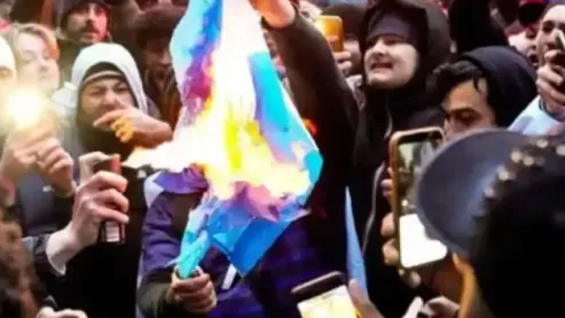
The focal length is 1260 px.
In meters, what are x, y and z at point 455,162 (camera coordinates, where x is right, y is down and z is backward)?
(0.26, 0.01, -1.89)

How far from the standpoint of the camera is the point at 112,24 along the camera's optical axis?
6.26 m

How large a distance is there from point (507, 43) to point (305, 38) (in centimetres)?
222

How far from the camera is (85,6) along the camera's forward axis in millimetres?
6011

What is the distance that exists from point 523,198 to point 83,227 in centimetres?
195

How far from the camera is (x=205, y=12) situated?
3.06 m

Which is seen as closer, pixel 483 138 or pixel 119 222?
pixel 483 138

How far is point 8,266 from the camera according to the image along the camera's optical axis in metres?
1.42

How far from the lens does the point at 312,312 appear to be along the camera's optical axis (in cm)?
275

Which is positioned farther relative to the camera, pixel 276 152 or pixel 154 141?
pixel 154 141

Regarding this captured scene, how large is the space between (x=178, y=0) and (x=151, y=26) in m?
3.98

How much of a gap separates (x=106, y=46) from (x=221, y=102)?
1.59 meters

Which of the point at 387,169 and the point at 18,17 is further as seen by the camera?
the point at 18,17

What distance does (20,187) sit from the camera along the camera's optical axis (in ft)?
11.9

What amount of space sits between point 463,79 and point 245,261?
3.38 feet

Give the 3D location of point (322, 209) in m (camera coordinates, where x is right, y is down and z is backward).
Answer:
(0.11, 0.13, -3.39)

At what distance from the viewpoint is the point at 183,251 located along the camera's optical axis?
120 inches

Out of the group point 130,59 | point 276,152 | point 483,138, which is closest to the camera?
point 483,138

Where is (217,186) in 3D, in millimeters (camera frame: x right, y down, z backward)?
(-153, 64, -2959)

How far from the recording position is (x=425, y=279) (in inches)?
106

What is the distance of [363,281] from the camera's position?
340cm

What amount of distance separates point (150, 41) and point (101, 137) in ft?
4.15

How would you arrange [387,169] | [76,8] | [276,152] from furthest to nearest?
[76,8] → [387,169] → [276,152]
